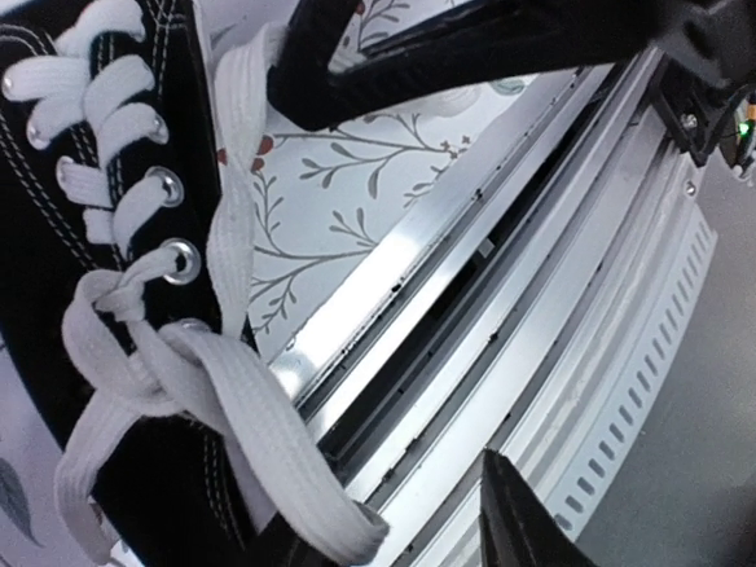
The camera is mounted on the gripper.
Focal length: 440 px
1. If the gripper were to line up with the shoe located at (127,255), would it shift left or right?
Left
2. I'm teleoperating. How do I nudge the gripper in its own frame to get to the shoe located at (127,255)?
Left 0.057 m / up 0.054 m / forward 0.005 m
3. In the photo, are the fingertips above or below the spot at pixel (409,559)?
Above
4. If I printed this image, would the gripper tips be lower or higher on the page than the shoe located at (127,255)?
Lower
